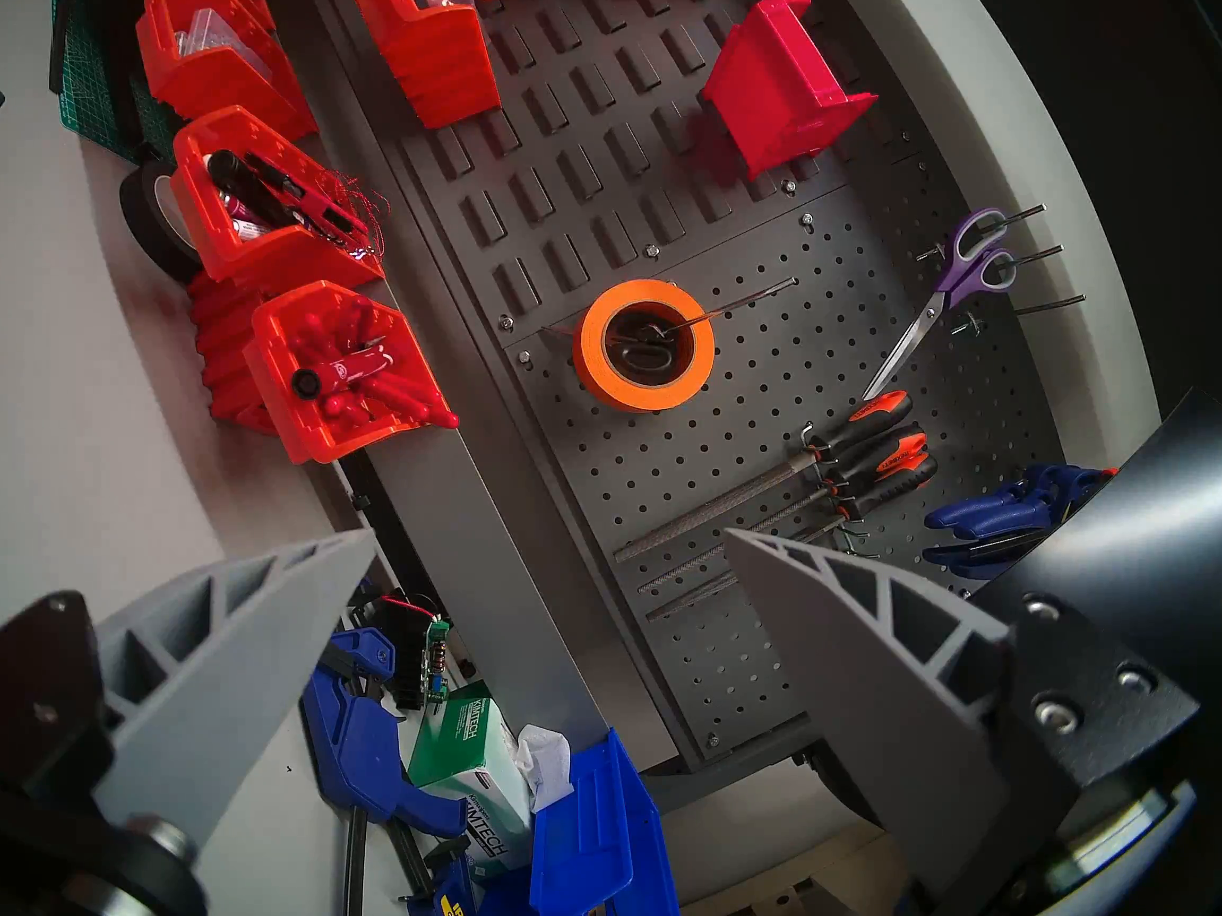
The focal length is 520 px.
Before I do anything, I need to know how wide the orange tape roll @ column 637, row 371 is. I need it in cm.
That'd be about 12.3 centimeters.
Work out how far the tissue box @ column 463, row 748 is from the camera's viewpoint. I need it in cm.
Somewhere near 39.6 centimeters.
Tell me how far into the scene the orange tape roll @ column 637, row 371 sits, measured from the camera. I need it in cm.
That's 44.0 centimeters.
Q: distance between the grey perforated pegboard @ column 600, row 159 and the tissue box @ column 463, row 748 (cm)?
53.5 centimeters
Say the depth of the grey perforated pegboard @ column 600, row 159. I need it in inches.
19.0 inches from the camera.
